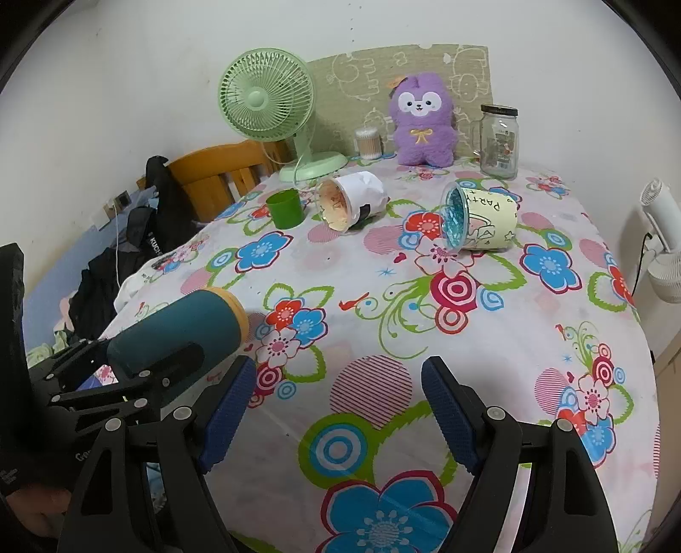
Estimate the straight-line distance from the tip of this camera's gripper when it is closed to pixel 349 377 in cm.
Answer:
6.6

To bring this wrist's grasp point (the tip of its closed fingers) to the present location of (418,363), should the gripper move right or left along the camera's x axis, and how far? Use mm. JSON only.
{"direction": "right", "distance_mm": 59}

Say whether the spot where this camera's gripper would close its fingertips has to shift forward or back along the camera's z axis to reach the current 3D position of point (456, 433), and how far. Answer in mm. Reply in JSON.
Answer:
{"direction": "back", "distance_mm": 54}

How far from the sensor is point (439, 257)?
0.855 feet

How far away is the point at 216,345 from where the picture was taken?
0.571ft

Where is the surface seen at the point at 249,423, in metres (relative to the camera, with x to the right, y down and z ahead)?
(-0.068, 0.101, 0.173)

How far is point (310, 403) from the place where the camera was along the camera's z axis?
179 mm

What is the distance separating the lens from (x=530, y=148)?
41.6 centimetres

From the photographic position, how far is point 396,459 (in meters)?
0.137

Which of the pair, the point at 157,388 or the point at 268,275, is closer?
the point at 157,388

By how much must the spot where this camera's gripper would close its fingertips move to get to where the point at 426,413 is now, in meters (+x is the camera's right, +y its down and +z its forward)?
(0.058, 0.045, 0.026)

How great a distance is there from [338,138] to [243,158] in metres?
0.313

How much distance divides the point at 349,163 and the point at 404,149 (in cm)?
15.2

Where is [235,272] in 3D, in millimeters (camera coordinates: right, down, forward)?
(-136, -24, 327)

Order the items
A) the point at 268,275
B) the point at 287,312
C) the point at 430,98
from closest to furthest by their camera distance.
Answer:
the point at 287,312 < the point at 268,275 < the point at 430,98

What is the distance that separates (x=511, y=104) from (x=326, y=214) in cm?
50.1

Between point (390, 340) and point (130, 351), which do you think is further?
point (390, 340)

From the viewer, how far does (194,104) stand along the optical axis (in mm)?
636

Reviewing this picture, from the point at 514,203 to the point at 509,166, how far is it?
0.771 feet

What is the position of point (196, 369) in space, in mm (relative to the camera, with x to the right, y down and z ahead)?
(-90, 49, 144)

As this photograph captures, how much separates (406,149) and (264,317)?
1.438ft

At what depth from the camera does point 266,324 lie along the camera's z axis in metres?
0.247

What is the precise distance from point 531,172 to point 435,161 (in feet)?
0.739

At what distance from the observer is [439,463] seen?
12.8cm

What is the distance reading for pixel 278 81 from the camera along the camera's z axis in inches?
14.27

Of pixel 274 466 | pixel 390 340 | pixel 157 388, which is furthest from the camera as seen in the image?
pixel 390 340

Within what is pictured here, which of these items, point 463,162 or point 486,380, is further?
point 463,162
